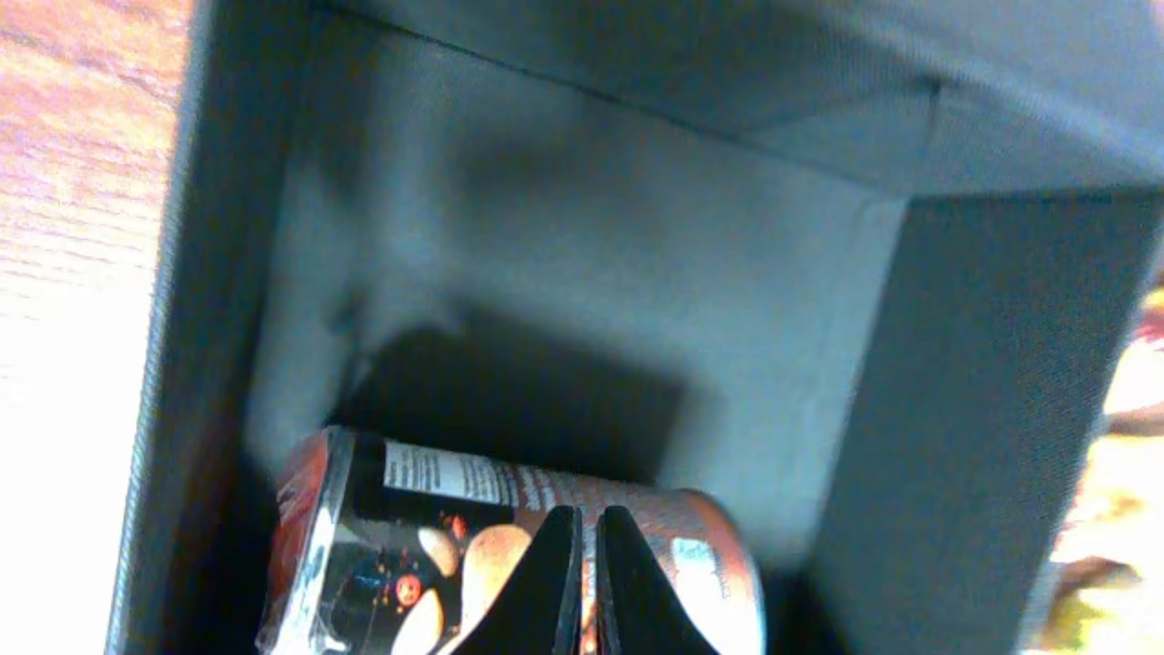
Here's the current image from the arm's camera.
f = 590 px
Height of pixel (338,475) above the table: 4.9 cm
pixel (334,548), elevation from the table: 5.9 cm
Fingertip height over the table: 7.9 cm
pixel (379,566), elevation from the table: 6.0 cm
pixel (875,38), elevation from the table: 7.1 cm
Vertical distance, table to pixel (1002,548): 5.7 cm
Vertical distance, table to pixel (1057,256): 5.0 cm
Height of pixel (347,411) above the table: 0.0 cm
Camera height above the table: 16.4 cm
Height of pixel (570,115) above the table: 0.0 cm
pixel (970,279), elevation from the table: 2.8 cm
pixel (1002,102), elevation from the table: 7.0 cm
